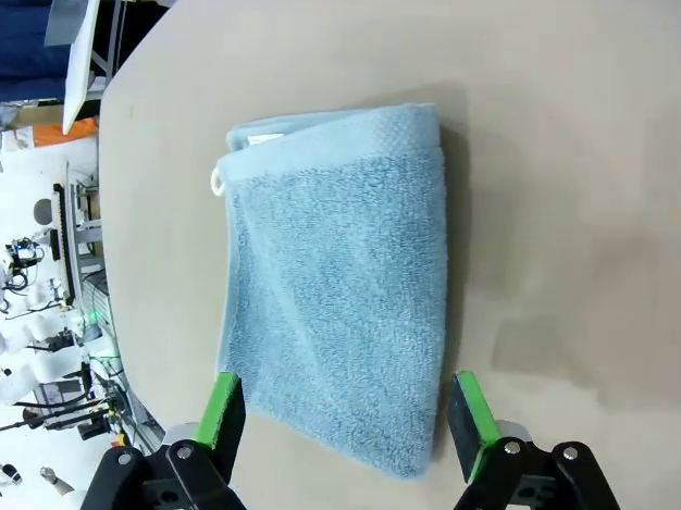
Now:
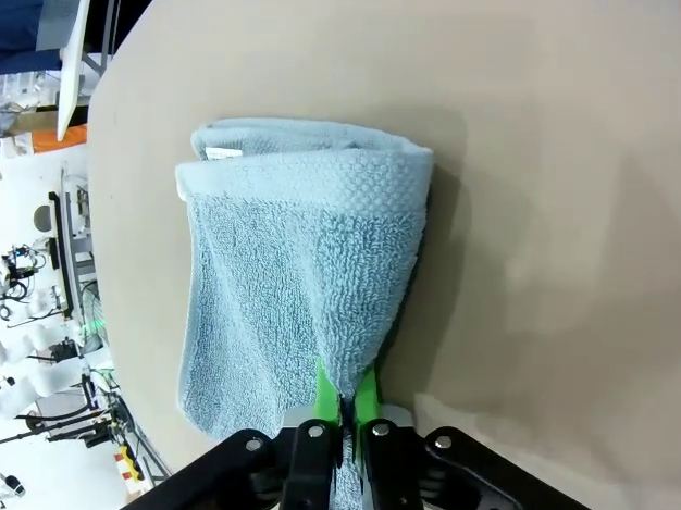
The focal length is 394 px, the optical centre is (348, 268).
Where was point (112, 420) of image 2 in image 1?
[109, 409]
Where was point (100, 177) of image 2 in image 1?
[113, 168]
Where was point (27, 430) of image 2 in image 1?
[24, 419]
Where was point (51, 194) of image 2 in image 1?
[56, 185]
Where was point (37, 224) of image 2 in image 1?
[37, 217]
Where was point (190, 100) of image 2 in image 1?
[208, 102]
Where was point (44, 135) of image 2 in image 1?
[45, 129]
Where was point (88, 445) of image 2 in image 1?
[84, 437]
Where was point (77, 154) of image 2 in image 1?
[77, 149]
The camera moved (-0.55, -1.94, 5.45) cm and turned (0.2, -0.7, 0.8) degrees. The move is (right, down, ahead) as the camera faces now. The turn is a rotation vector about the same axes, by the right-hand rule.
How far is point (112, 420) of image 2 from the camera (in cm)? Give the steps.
Same point in image 1: (109, 409)
Lens distortion: too large to triangulate
Depth ~ 164.4 cm
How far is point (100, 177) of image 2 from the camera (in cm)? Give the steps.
Same point in image 1: (113, 168)
Lens distortion: too large to triangulate
Depth ~ 50.4 cm
